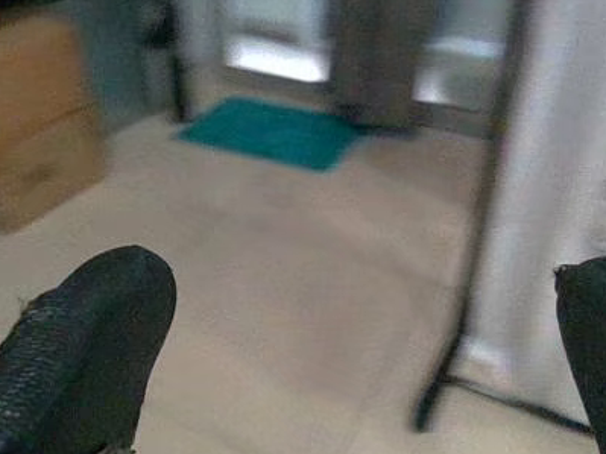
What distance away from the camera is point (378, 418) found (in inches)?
40.51

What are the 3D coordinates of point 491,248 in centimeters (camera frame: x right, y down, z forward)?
(31.7, 3.6, 103.3)

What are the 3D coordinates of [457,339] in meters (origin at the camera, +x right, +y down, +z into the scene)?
(0.280, 0.203, 1.108)

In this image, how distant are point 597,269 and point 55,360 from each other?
7.4 cm

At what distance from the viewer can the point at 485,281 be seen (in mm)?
1075

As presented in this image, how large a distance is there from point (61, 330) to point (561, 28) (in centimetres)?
87.6

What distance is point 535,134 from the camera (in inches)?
35.20

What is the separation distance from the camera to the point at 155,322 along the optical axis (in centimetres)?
9.3

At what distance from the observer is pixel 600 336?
0.087 m

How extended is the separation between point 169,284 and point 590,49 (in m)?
0.813

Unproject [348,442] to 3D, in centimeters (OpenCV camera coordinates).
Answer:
(7.4, 34.8, 99.0)

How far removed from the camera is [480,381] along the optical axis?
1.096 meters

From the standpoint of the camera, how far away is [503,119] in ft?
2.886

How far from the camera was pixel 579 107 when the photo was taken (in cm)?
80.9

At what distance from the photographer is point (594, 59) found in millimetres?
768

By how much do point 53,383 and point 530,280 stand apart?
98.1 cm
